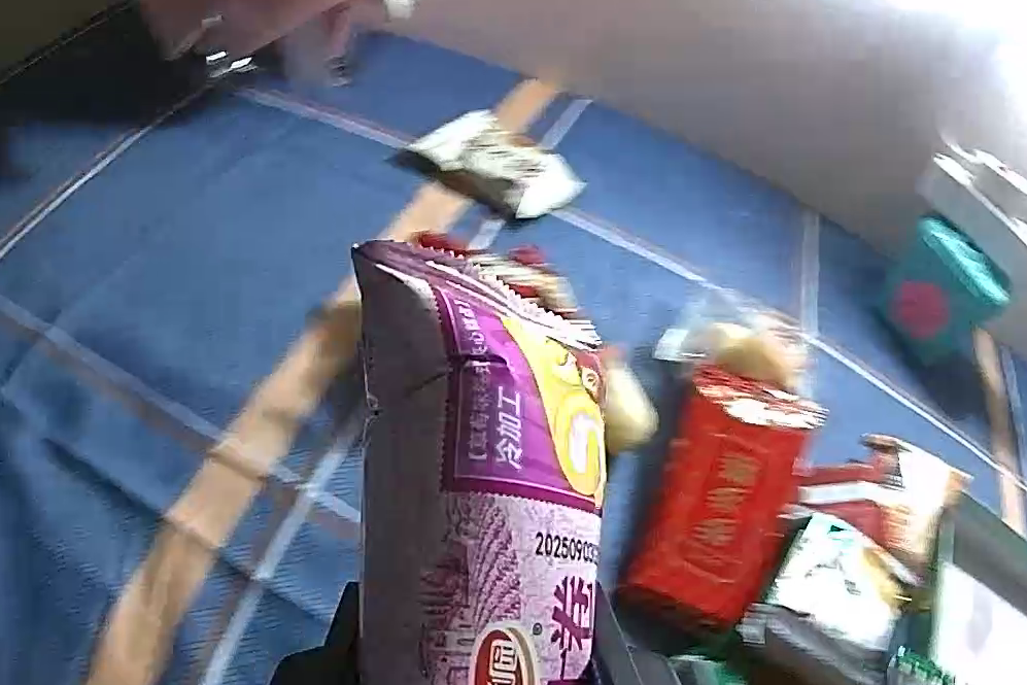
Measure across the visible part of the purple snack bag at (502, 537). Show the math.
Actual size ≈ 3.8 cm
Endpoints: (363, 536), (600, 538)
Size in the image = √((600 - 363)² + (538 - 536)²) = 237 px
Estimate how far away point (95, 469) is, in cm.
23.2
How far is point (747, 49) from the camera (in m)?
0.363
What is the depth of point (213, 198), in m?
0.323
